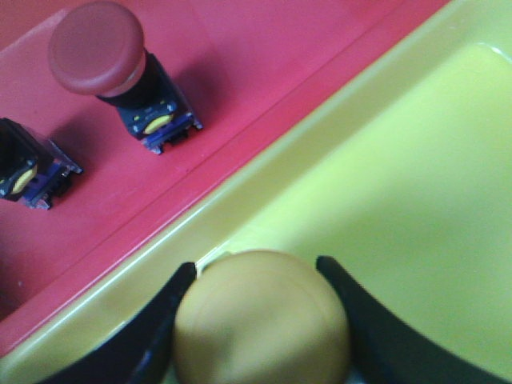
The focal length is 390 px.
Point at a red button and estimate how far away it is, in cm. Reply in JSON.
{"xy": [97, 44], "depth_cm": 15.1}
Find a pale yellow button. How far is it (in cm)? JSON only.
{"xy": [262, 320], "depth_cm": 8.2}
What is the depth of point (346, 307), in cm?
8.7
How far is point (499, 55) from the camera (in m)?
0.205
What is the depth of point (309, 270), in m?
0.089
